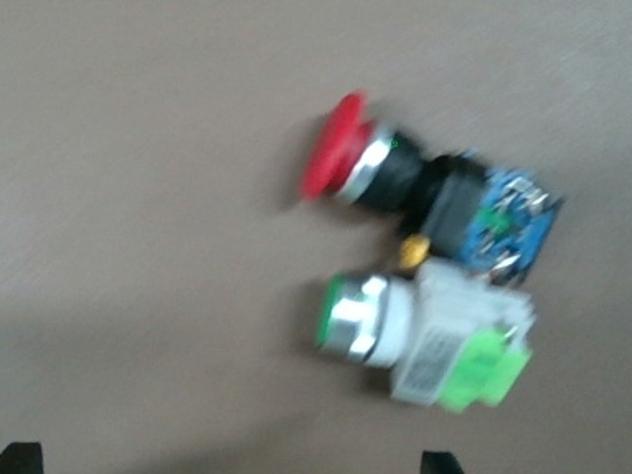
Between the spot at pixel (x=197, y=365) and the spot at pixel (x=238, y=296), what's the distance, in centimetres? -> 2.9 cm.
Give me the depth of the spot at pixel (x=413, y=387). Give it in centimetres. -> 20.8 cm.
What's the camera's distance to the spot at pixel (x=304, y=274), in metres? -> 0.230 m.
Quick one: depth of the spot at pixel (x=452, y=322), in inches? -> 7.6 in.
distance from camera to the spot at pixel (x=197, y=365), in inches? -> 8.9 in.
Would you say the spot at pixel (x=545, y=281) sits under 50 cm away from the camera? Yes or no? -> Yes.
